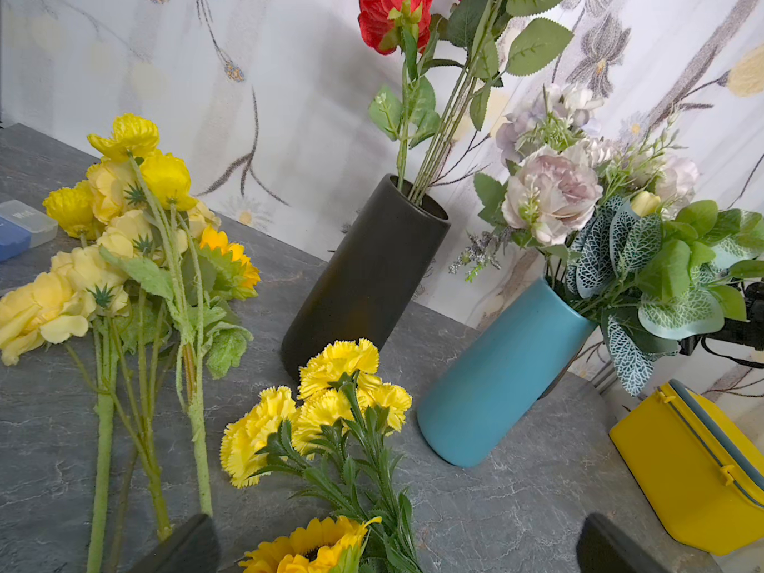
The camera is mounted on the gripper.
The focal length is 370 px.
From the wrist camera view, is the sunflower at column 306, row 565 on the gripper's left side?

yes

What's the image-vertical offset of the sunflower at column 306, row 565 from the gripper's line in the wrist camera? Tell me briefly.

0.130 meters down in the wrist view.

